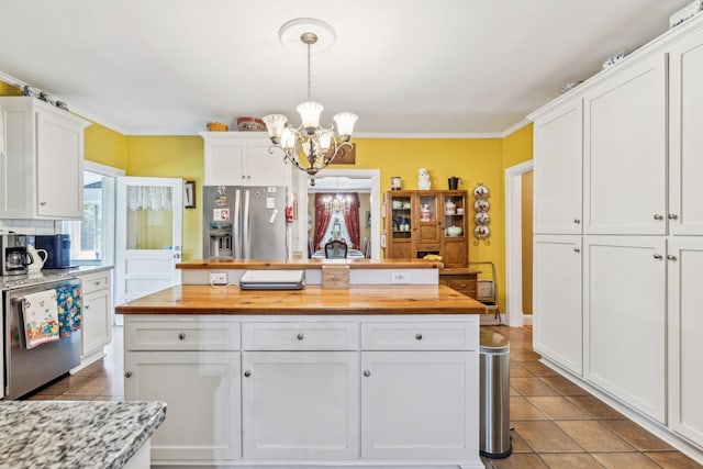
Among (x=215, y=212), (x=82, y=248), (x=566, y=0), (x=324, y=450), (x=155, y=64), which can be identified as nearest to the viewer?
(x=324, y=450)

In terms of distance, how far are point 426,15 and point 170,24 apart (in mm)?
1609

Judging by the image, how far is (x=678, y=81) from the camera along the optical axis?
6.55 feet

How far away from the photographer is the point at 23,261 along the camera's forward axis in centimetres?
301

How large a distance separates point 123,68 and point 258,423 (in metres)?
2.89

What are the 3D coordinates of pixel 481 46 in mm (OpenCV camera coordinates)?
(927, -1338, 2633)

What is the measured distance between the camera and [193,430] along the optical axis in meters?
1.77

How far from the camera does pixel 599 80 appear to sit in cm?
256

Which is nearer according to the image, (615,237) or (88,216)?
(615,237)

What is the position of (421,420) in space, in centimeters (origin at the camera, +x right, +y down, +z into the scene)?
(33, 89, 177)

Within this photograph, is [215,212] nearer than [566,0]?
No

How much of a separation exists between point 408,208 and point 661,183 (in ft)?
9.64

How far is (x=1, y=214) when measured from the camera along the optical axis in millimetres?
2971

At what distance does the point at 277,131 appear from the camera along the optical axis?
2.45m

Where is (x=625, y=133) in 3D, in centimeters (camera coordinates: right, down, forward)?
(175, -65, 236)

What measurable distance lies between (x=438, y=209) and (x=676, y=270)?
9.36 feet

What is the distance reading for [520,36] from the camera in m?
2.51

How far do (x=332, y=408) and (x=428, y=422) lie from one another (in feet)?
1.54

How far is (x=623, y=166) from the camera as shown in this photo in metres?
2.38

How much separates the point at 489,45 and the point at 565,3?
53 cm

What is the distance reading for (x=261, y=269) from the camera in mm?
2404

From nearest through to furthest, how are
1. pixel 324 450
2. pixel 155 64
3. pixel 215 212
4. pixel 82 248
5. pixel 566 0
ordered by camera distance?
pixel 324 450
pixel 566 0
pixel 155 64
pixel 215 212
pixel 82 248

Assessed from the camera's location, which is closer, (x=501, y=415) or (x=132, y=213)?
(x=501, y=415)
